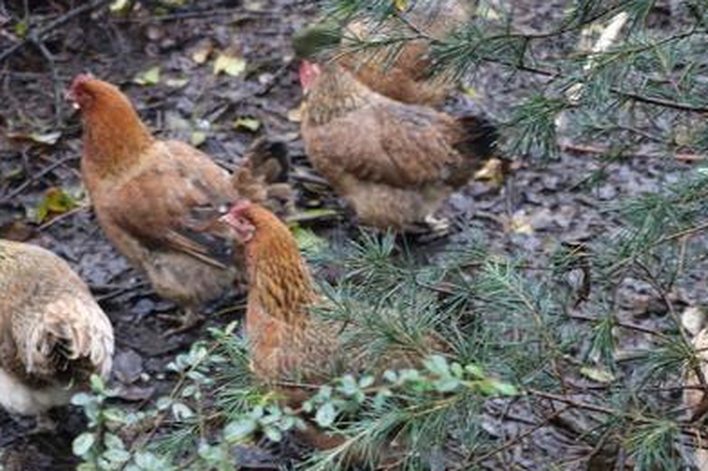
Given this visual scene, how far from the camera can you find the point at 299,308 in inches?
150

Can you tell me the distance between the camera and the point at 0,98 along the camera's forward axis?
233 inches

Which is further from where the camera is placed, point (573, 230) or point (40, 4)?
point (40, 4)

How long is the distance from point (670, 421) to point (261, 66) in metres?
4.27

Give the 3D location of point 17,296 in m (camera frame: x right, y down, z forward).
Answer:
(-1.26, 0.23, 4.04)

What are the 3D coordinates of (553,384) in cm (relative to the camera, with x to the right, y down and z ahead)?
(51, 38, 276)

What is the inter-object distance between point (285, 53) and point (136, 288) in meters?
1.98

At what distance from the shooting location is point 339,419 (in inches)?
125

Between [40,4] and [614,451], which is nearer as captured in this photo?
[614,451]

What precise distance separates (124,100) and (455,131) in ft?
4.89

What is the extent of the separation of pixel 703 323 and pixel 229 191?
2.18 metres

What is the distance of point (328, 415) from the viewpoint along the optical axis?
7.14ft

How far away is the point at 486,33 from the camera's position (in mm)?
2779

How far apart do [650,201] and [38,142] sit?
3.74 meters

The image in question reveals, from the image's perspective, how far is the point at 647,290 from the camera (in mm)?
4751

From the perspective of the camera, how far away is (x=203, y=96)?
19.8 ft

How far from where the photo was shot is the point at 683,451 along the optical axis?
3.25 metres

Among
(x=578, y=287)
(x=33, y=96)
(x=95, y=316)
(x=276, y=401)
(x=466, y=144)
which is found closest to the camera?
(x=276, y=401)

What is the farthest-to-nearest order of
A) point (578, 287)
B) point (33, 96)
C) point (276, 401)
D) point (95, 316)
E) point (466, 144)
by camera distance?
point (33, 96) > point (466, 144) > point (95, 316) > point (578, 287) > point (276, 401)

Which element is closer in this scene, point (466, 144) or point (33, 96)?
point (466, 144)

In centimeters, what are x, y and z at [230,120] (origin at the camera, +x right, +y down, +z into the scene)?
(-67, -62, 589)

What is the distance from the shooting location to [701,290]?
15.6ft

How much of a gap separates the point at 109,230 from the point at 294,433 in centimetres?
143
